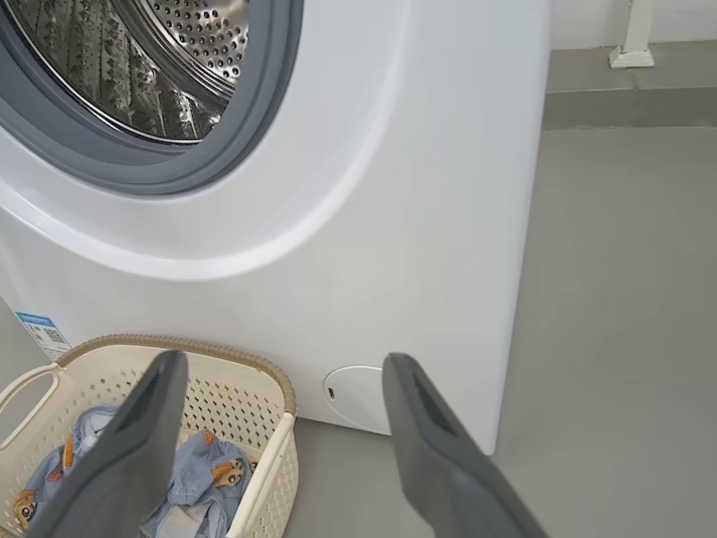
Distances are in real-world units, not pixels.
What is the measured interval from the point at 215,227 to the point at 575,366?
16.36 inches

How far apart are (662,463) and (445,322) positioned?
0.270m

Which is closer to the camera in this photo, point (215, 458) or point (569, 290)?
point (215, 458)

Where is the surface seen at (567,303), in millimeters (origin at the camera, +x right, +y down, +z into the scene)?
(248, 42, 657)

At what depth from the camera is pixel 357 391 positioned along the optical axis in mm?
472

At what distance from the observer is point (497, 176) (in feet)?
0.987

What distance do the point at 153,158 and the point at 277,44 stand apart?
0.166m

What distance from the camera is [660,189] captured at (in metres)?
0.827

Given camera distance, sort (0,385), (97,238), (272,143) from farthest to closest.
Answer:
(0,385)
(97,238)
(272,143)

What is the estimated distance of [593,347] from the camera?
0.602m

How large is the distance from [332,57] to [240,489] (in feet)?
1.237

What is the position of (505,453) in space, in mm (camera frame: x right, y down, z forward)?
(138, 177, 506)

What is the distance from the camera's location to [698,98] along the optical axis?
3.030ft

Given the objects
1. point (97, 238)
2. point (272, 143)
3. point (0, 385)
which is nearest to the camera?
point (272, 143)

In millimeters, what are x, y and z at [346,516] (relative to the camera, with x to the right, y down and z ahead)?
(-12, 234, 470)

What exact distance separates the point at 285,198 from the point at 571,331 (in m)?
0.408

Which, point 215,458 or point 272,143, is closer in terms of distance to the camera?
point 272,143

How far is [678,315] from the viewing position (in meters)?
0.628

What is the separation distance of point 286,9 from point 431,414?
0.862 feet

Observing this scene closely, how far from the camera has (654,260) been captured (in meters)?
0.706

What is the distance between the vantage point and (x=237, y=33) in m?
0.573

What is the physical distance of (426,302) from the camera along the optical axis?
1.233ft

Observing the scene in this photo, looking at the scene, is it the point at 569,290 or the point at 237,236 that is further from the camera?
the point at 569,290
